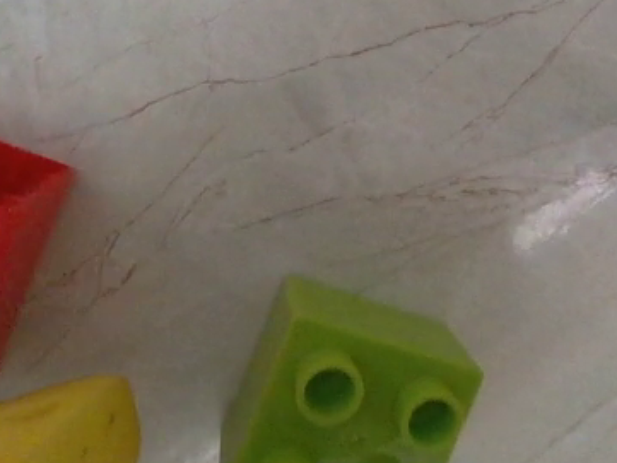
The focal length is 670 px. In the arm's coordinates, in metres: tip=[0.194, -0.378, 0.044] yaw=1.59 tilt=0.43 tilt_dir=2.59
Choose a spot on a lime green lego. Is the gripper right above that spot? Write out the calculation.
Lime green lego: at (358, 388)
Where the gripper would land: (387, 397)
Offset right in the image ≈ -0.005 m
Offset up in the image ≈ 0.003 m
Image right, in the arm's axes = (cos(yaw), sin(yaw)) = (cos(1.59), sin(1.59)) = (-0.019, 1.000)
Image up, in the arm's axes = (-sin(yaw), cos(yaw)) = (-1.000, -0.019)
Move = offset right × image right + offset up × image up = -0.005 × (-0.019, 1.000) + 0.003 × (-1.000, -0.019) = (-0.003, -0.005) m
Target = tip + move = (0.194, -0.378) + (-0.003, -0.005) = (0.191, -0.383) m
Distance to move = √((-0.003)² + (-0.005)²) = 0.006 m
Lined up (within 0.02 m)? 0.006 < 0.02, so yes
